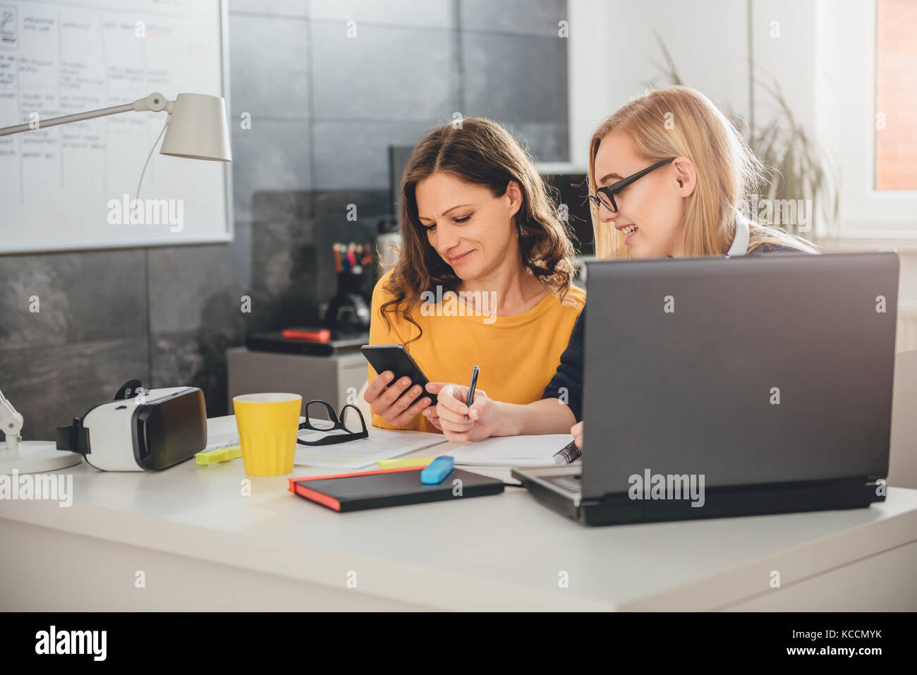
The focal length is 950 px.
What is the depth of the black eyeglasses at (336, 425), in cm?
166.3
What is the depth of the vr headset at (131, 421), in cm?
138.2
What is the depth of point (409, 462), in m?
1.374
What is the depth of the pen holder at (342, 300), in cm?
335.7
